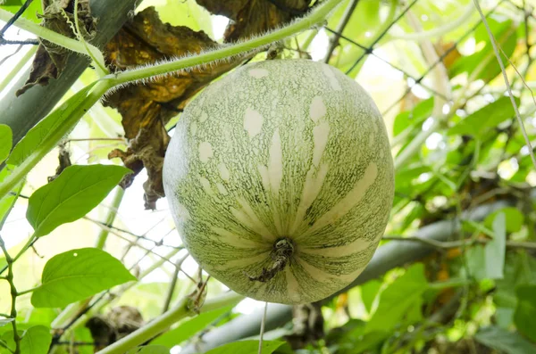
For a 0.07 meters opening, is the withered leaf at pixel (154, 93) narrow enough? (Y/N)
=> N
Width of the green melon at pixel (281, 179) please. Report lengths in metres. A rough figure will do.
=> 0.18
